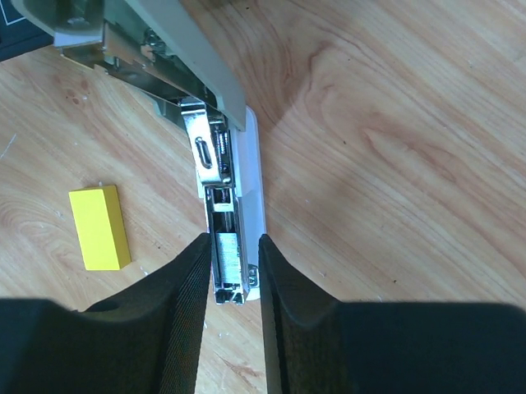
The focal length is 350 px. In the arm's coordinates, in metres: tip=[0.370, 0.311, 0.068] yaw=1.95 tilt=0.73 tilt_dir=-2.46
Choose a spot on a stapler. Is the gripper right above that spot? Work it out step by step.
Stapler: at (136, 38)
Where the gripper would land: (246, 229)
Error right in the image ≈ -0.010 m
Error up in the image ≈ 0.069 m
Image right, in the arm's axes = (cos(yaw), sin(yaw)) = (cos(1.95), sin(1.95)) = (-0.370, 0.929)
Image up, in the arm's axes = (-sin(yaw), cos(yaw)) = (-0.929, -0.370)
Move = error right × image right + error up × image up = -0.010 × (-0.370, 0.929) + 0.069 × (-0.929, -0.370) = (-0.060, -0.035) m
New position = tip + move = (0.370, 0.311) + (-0.060, -0.035) = (0.310, 0.276) m
Distance to move = √((-0.060)² + (-0.035)²) = 0.069 m
Lined up (within 0.02 m)? 0.069 ≥ 0.02, so no
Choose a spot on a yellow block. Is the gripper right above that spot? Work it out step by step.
Yellow block: at (95, 203)
Where the gripper would land: (246, 229)
Error right in the image ≈ -0.094 m
Error up in the image ≈ 0.004 m
Image right, in the arm's axes = (cos(yaw), sin(yaw)) = (cos(1.95), sin(1.95)) = (-0.370, 0.929)
Image up, in the arm's axes = (-sin(yaw), cos(yaw)) = (-0.929, -0.370)
Move = error right × image right + error up × image up = -0.094 × (-0.370, 0.929) + 0.004 × (-0.929, -0.370) = (0.031, -0.089) m
New position = tip + move = (0.370, 0.311) + (0.031, -0.089) = (0.401, 0.222) m
Distance to move = √(0.031² + (-0.089)²) = 0.094 m
Lined up (within 0.02 m)? 0.094 ≥ 0.02, so no
